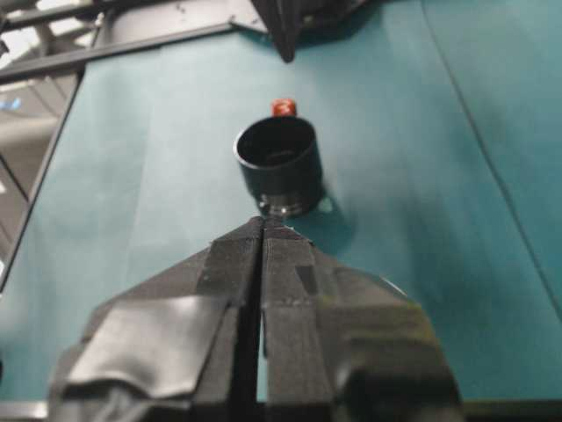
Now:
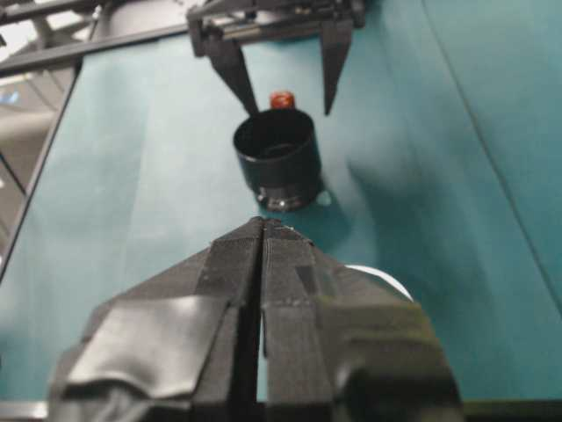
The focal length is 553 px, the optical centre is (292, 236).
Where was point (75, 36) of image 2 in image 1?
[77, 42]
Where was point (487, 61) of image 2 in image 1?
[488, 68]
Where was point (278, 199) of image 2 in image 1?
[280, 206]
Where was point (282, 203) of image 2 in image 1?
[283, 210]
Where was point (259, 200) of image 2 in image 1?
[261, 207]
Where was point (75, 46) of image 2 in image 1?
[77, 52]
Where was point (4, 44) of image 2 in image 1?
[7, 50]
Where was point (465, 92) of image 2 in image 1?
[466, 99]
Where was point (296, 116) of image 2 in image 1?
[297, 123]
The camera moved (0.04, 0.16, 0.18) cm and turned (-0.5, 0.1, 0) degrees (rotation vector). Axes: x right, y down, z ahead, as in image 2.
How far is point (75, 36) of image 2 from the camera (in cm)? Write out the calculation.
Same point in image 1: (77, 42)
Lens distortion: small
With the camera's turn undone = (77, 42) rotated by (0.5, -0.1, 0) degrees = (75, 36)
Disparity in x = 75 - 75 = 0 px, too small to triangulate
Depth ≈ 84.0 cm
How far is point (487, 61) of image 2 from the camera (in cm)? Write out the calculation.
Same point in image 1: (488, 68)
Lens distortion: small
With the camera's turn undone = (488, 68) rotated by (0.5, -0.1, 0) degrees = (487, 63)
Disparity in y = 63 - 61 = 2 px, too small to triangulate
Depth ≈ 59.1 cm
